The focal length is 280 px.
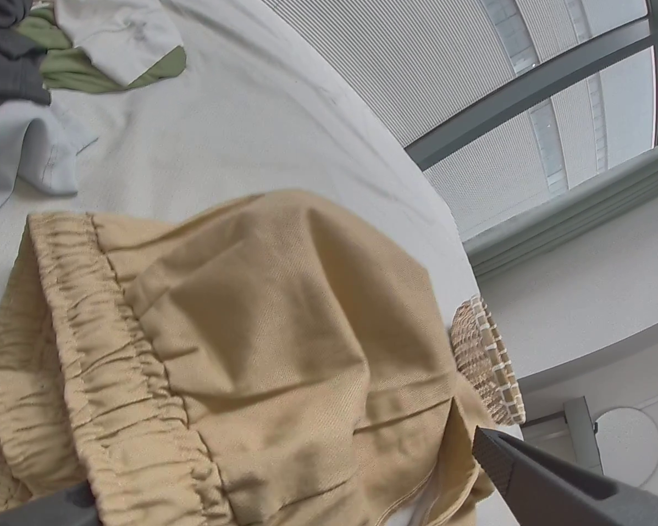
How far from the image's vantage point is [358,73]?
110.0cm

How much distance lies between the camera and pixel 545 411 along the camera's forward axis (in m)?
1.714

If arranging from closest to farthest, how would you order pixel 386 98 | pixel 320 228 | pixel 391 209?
pixel 320 228
pixel 391 209
pixel 386 98

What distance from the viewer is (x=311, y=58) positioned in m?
0.759

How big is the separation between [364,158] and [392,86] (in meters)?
0.810

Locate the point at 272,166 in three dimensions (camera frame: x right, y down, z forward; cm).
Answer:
(-6.3, -10.9, 31.1)

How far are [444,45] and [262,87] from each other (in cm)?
107.3

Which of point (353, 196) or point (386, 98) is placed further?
point (386, 98)

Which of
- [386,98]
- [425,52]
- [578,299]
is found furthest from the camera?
[578,299]

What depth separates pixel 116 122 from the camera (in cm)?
17.8

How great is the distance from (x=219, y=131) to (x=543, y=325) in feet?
6.730

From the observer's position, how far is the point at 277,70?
46.6 centimetres

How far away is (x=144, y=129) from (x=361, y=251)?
0.684 feet

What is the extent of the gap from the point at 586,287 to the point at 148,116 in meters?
2.204

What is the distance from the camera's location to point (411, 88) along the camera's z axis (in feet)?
3.805

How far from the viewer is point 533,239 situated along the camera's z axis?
1.605m

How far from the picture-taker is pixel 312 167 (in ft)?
1.267

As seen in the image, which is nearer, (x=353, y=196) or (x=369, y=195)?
(x=353, y=196)

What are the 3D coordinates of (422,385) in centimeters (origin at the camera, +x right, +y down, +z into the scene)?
(4.7, 6.0, 12.9)

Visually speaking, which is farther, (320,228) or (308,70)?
(308,70)

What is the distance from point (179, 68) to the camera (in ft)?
0.846

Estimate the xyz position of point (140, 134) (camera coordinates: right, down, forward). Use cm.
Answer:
(-14.7, -10.4, 19.2)

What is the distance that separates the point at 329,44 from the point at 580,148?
1420 millimetres
